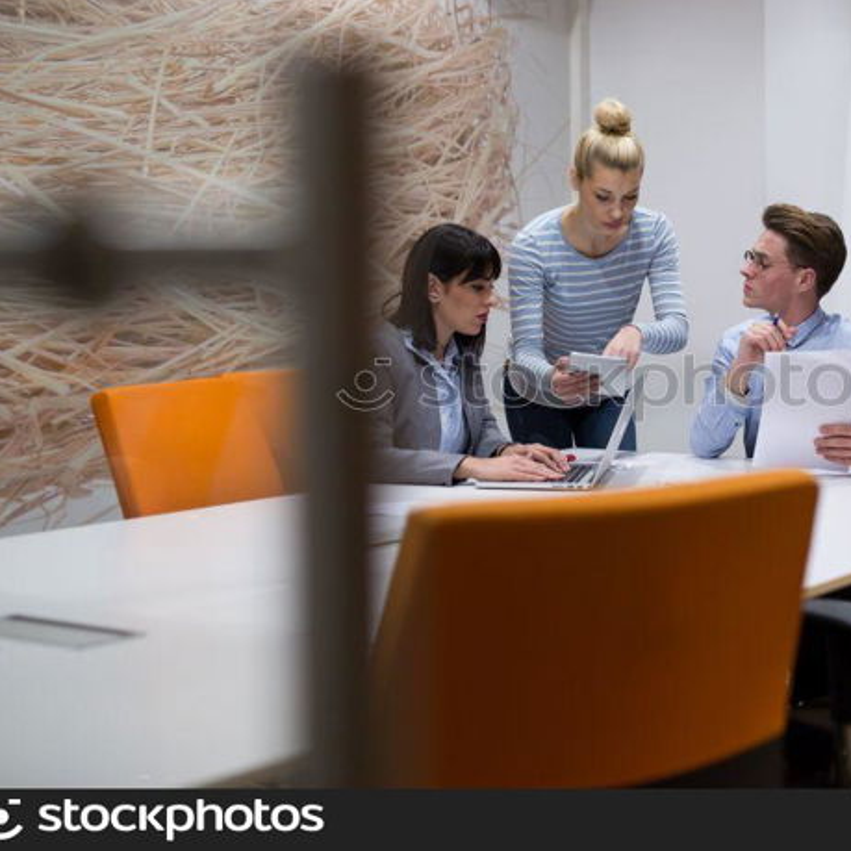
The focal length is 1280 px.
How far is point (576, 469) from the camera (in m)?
1.89
